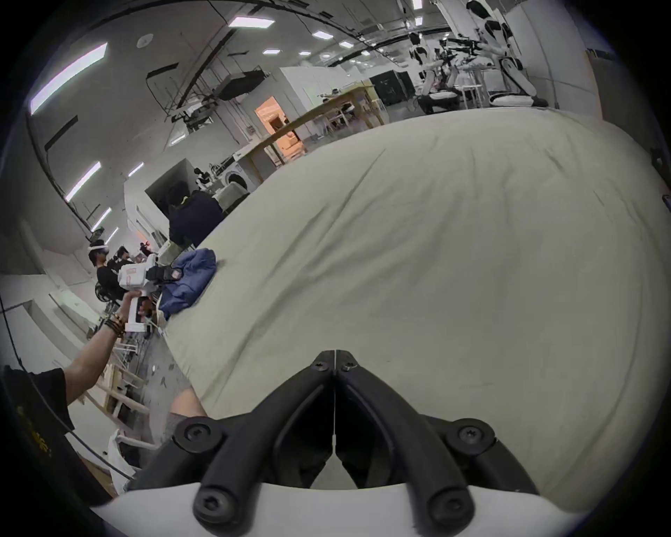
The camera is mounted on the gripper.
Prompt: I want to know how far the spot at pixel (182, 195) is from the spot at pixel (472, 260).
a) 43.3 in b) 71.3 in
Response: b)

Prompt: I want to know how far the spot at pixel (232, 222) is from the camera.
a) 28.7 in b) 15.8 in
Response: a)

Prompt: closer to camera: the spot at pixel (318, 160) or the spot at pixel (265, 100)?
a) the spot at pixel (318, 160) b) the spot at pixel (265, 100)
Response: a)

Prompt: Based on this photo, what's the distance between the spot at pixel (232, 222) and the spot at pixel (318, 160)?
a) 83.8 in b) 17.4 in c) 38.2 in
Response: b)

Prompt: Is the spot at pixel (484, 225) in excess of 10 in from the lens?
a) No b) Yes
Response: a)

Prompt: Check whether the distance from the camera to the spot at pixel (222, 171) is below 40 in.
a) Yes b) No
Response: b)

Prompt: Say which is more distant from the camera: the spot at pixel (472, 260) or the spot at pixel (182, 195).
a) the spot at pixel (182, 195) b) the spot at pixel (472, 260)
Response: a)

